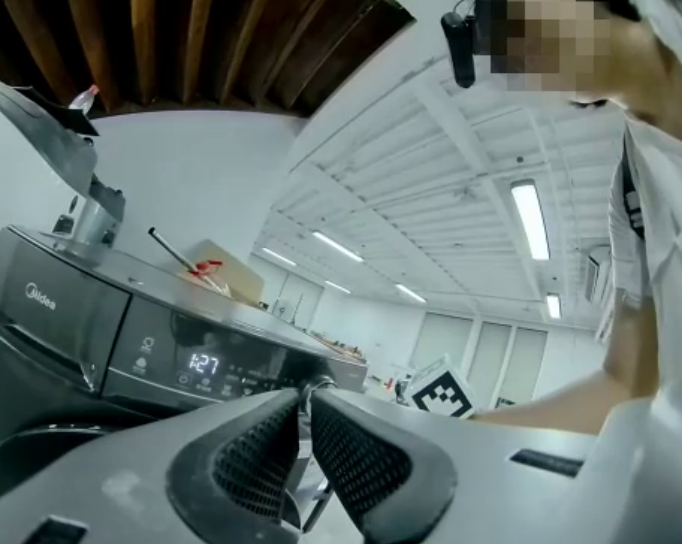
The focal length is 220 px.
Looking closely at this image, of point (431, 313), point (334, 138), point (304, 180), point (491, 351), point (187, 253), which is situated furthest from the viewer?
point (431, 313)

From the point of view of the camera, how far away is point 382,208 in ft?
9.548

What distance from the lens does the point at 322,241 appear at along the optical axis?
4068 millimetres

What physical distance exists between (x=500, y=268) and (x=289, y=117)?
3.324m

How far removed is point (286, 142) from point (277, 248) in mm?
3162

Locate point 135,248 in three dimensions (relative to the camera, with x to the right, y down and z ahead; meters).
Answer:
(-1.288, -0.163, 1.071)

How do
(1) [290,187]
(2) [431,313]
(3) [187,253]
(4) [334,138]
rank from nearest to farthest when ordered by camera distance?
(3) [187,253]
(4) [334,138]
(1) [290,187]
(2) [431,313]

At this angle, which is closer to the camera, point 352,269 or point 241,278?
point 241,278

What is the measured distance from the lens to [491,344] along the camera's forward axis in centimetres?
450.7

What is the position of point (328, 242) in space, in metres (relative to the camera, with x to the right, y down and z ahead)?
(-0.214, -0.507, 3.888)

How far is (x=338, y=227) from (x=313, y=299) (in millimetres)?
2113

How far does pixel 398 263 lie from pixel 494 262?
162.7 cm

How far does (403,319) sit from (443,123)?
4473mm

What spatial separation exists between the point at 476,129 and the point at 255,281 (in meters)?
2.009

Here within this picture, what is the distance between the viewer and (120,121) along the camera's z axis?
88.7 centimetres

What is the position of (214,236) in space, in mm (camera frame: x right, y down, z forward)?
(-880, -257, 1419)

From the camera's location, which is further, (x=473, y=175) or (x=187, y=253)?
(x=473, y=175)

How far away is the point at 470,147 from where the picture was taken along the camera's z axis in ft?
4.693

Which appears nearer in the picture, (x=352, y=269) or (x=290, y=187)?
(x=290, y=187)

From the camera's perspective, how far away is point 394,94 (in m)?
1.236

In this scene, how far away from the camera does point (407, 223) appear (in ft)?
9.958

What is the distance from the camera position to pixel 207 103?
47.23 inches

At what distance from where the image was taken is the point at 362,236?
3773 millimetres
